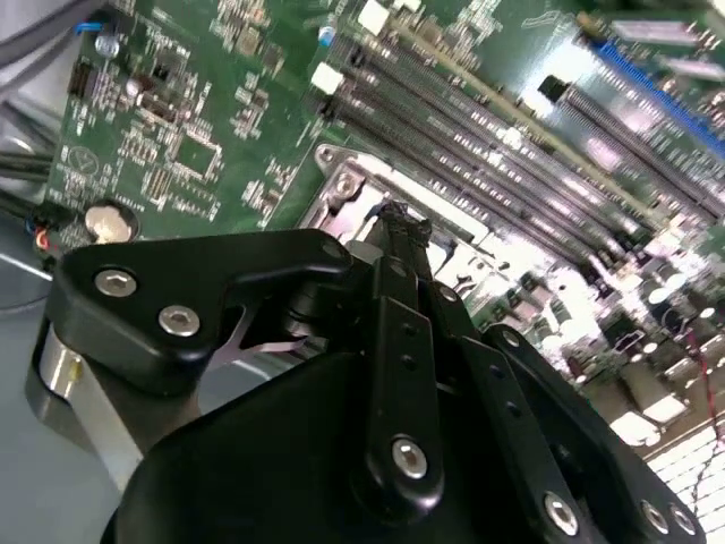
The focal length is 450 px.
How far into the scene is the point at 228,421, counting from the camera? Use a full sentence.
Looking through the camera, the point at 228,421 is about 6.4 cm away.
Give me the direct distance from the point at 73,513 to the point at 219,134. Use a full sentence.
The Euclidean distance from the point at 73,513 to the point at 219,134 measures 29.1 cm.
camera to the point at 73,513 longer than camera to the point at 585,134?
yes
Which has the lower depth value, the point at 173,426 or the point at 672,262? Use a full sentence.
From the camera's viewpoint, the closer of the point at 173,426 and the point at 672,262 is the point at 173,426.
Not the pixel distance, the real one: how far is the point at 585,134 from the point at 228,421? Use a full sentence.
The distance from the point at 585,134 to the point at 228,421 is 16.7 cm.
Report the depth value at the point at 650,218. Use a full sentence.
The distance from the camera to the point at 650,218 comes out to 18.0 cm.
